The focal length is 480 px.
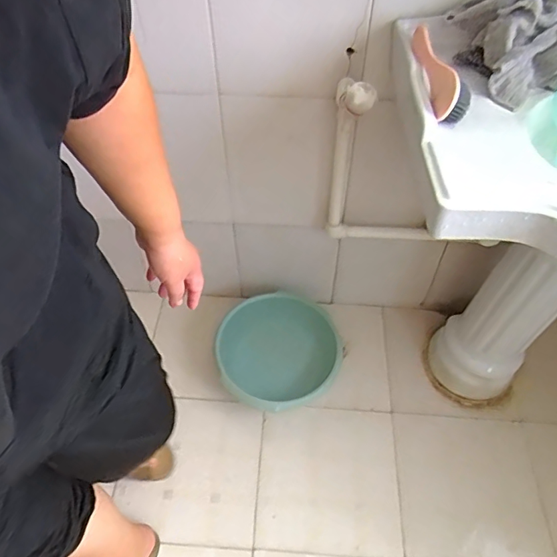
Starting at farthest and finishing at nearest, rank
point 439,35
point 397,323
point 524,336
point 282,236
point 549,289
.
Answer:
point 397,323 → point 282,236 → point 524,336 → point 549,289 → point 439,35

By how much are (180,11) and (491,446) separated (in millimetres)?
1095

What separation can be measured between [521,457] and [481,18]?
923 mm

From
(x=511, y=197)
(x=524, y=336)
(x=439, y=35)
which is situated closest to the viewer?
(x=511, y=197)

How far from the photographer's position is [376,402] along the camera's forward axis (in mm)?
1170

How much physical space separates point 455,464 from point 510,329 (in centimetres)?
33.5

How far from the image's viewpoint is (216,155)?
0.979 meters

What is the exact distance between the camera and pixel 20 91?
0.652 feet

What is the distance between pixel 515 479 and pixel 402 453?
244mm

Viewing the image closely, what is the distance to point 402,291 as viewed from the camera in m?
1.261

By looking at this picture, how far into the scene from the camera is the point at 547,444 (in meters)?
1.110

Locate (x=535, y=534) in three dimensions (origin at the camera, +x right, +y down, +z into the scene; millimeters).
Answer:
(526, 523, 1009)

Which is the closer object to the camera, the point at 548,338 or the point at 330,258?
the point at 330,258

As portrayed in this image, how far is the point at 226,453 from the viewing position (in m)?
1.071

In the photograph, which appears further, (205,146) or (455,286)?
(455,286)

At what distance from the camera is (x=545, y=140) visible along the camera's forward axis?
0.588m

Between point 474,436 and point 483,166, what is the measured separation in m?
0.807

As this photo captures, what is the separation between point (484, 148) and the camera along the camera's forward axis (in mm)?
541

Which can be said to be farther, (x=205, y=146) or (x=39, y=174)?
(x=205, y=146)

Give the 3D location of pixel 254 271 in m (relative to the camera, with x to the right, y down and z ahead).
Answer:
(-0.063, -0.020, 1.260)

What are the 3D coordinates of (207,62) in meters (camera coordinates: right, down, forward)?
(-0.121, -0.368, 0.805)

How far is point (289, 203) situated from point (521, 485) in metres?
0.794

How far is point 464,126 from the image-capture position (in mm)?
580
